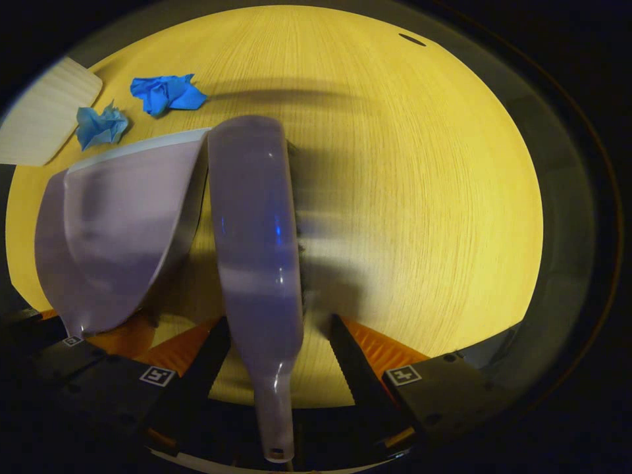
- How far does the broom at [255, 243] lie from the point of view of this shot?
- about 0.087 m
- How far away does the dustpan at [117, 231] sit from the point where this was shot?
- about 0.113 m
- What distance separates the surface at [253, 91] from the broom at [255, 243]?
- about 0.146 m
